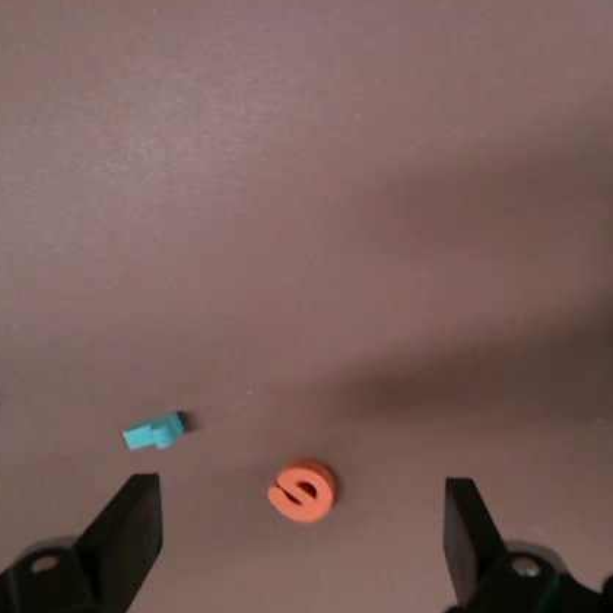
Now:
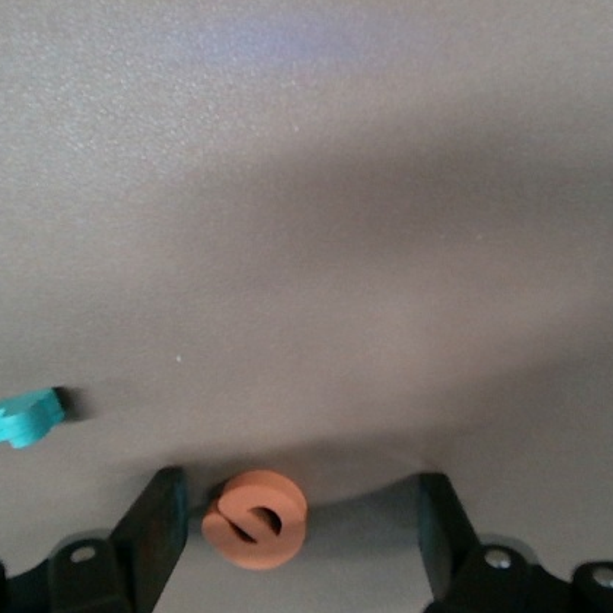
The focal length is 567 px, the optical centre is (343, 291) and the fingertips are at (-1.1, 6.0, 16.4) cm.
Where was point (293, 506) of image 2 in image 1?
[323, 481]
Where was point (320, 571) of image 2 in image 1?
[346, 522]
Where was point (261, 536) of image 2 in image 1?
[305, 500]
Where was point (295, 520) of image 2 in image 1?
[325, 489]
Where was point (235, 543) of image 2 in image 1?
[288, 504]
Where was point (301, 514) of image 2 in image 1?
[329, 486]
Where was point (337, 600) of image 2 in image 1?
[360, 541]
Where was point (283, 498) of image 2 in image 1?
[317, 476]
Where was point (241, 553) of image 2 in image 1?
[292, 511]
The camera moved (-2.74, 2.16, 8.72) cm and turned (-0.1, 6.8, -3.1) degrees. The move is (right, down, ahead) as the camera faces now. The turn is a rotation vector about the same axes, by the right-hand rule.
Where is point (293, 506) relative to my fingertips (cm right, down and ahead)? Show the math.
Match in image 1: (323, 481)
Lens distortion: small
With the camera's turn undone = (323, 481) rotated by (0.1, -6.8, 3.1) degrees = (245, 479)
Disparity in x = 245 - 293 = -48 px
Pixels from centre = 245 - 343 = -98 px
Depth = (focal length × move right - pixels from centre × move ahead) / disparity = (567 × (-2.74) - (-98) × 8.72) / (-48) = (-1553.58 - (-854.56)) / (-48) = -699.02 / (-48) = 14.6 cm
Right of the camera = (x - centre x) × depth / focal length = (293 - 343) × 14.6 / 567 = -1.3 cm
Down from the camera = (y - centre y) × depth / focal length = (506 - 291) × 14.6 / 567 = 5.5 cm
Offset = (right, down, depth) - fingertips = (-1.3, 5.5, 14.6) - (-1.1, 6.0, 16.4) = (-0.2, -0.5, -1.8) cm
Would the fingertips close on that exact spot? yes
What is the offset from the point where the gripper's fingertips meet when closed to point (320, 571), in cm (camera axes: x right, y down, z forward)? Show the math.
Match in image 1: (346, 522)
Lens distortion: small
With the camera's turn undone = (346, 522) rotated by (0.1, -6.8, 3.1) degrees = (266, 521)
Disparity in x = 266 - 320 = -54 px
Pixels from centre = 266 - 343 = -77 px
Depth = (focal length × move right - pixels from centre × move ahead) / disparity = (567 × (-2.74) - (-77) × 8.72) / (-54) = (-1553.58 - (-671.44)) / (-54) = -882.14 / (-54) = 16.3 cm
Right of the camera = (x - centre x) × depth / focal length = (320 - 343) × 16.3 / 567 = -0.7 cm
Down from the camera = (y - centre y) × depth / focal length = (571 - 291) × 16.3 / 567 = 8.0 cm
Offset = (right, down, depth) - fingertips = (-0.7, 8.0, 16.3) - (-1.1, 6.0, 16.4) = (0.4, 2.0, -0.1) cm
Would the fingertips close on that exact spot? no
